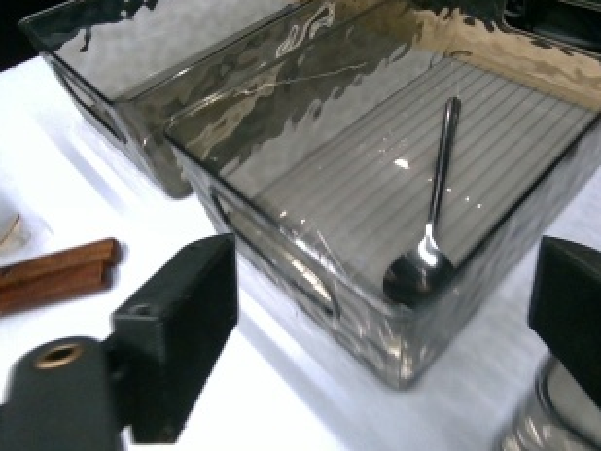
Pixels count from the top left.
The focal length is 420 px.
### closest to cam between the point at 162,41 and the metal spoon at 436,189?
It's the metal spoon at 436,189.

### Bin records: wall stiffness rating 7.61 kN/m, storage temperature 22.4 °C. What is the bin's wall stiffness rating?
The bin's wall stiffness rating is 7.61 kN/m.

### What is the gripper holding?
The gripper isn't holding anything; its jaws are open and empty.

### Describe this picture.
Between a gripper's open black jaws, a dark shiny spoon lies in a clear grey plastic bin on a white surface, with another similar bin beside it and a brown wooden-looking object at the left.

